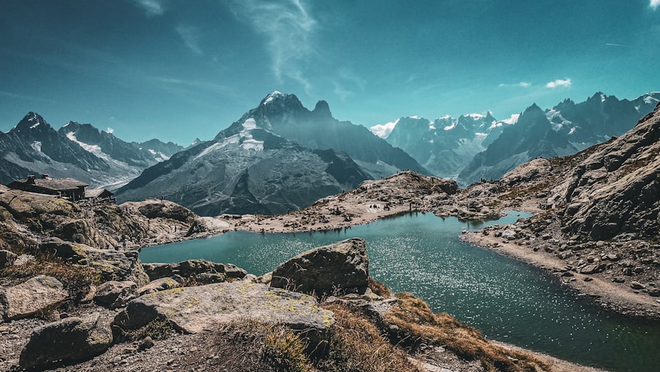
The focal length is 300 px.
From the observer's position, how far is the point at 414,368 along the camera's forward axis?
34.7 feet

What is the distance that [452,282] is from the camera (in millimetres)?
49265

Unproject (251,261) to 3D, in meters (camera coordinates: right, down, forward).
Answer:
(-21.11, 19.84, 77.81)

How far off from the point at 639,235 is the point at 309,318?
59362 millimetres

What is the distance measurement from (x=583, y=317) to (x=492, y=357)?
79.4ft

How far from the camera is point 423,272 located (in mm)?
55704

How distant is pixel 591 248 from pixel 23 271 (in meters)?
67.6

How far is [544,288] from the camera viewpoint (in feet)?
143

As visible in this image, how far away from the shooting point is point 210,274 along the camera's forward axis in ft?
81.2

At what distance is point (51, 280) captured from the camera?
1322 centimetres

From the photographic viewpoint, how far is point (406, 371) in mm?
9600

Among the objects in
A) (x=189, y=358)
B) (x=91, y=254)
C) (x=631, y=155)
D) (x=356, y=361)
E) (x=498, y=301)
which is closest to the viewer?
(x=189, y=358)

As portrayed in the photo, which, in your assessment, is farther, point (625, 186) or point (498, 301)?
point (625, 186)

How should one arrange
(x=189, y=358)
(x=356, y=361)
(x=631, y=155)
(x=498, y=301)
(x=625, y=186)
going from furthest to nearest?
(x=631, y=155)
(x=625, y=186)
(x=498, y=301)
(x=356, y=361)
(x=189, y=358)

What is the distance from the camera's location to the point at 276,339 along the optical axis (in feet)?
25.2

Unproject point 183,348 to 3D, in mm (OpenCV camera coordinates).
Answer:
(-4052, 4485, 8021)

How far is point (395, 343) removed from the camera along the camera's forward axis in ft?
53.5

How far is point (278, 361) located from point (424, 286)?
152 ft

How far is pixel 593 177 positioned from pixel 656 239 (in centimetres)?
3369

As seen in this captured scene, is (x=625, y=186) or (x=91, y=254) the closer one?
(x=91, y=254)

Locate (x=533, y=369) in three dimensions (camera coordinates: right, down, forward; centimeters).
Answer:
(1356, 1234, 2081)

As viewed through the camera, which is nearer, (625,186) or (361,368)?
(361,368)

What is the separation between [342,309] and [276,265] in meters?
59.9
